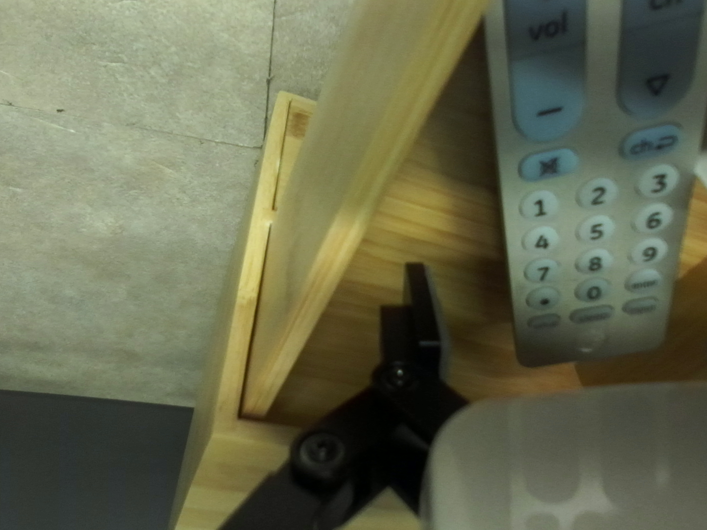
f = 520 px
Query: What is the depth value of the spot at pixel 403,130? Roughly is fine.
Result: Somewhere near 3 in.
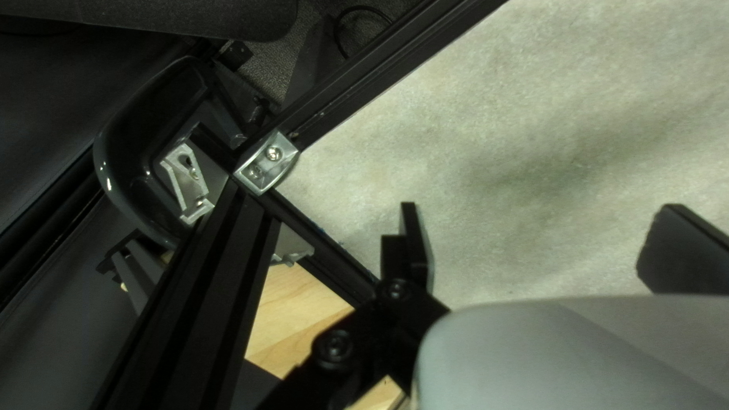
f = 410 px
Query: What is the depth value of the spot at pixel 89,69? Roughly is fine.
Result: Somewhere near 27 in.
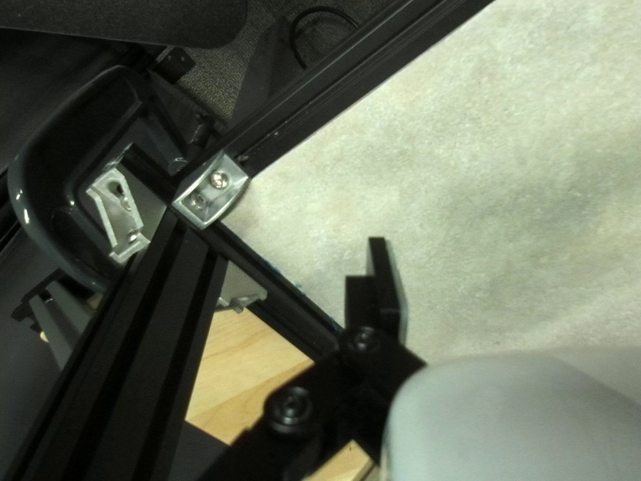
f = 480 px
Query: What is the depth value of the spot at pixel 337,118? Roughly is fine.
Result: Somewhere near 8 in.
